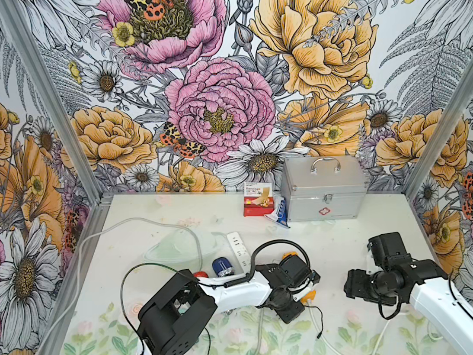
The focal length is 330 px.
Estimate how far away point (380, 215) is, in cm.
118.0
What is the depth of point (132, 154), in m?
1.141
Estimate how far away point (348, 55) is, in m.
0.895
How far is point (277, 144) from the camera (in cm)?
111.2
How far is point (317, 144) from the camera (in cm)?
111.4
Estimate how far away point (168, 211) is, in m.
1.206
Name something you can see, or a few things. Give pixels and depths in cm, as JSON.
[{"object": "silver metal case", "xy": [330, 186], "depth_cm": 104.9}]
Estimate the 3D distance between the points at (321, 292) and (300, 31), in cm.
71.5
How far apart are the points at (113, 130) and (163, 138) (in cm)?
16.1
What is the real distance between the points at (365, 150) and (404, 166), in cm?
17.4
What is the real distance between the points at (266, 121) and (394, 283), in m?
0.648
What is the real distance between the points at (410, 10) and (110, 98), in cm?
84.2
